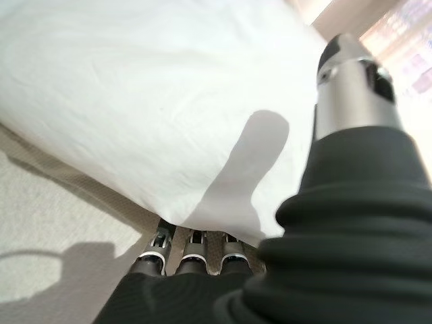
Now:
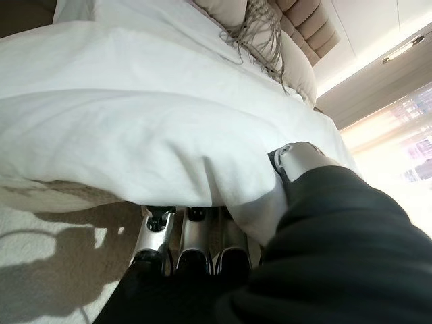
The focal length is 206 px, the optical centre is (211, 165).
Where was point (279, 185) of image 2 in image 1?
moved
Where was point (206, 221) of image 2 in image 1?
moved
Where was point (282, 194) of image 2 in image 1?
moved
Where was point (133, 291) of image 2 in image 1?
on the gripper
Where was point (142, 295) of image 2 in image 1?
on the gripper
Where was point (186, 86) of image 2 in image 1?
out of view
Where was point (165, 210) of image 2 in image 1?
on the gripper
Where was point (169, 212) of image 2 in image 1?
on the gripper
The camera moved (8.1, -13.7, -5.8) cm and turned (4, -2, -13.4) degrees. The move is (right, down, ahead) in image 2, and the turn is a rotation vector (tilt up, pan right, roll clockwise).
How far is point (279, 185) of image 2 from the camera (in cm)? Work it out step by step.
Same point in image 1: it moved, so can't triangulate
Depth ≈ 8.1 cm
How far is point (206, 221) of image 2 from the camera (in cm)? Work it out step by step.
Same point in image 1: it moved, so can't triangulate
Depth ≈ 10.8 cm
